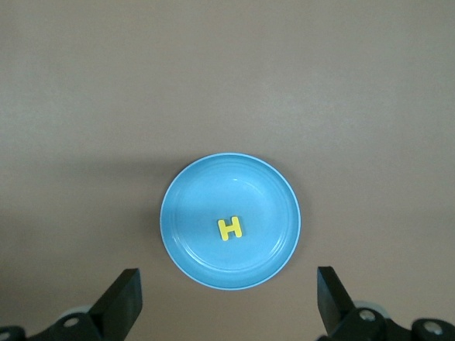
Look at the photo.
am I lined up on the blue plate located at (186,239) to within 2 inches
Reply YES or NO. NO
Along the approach direction, how far is the blue plate located at (186,239) past the fingertips? 10.5 inches
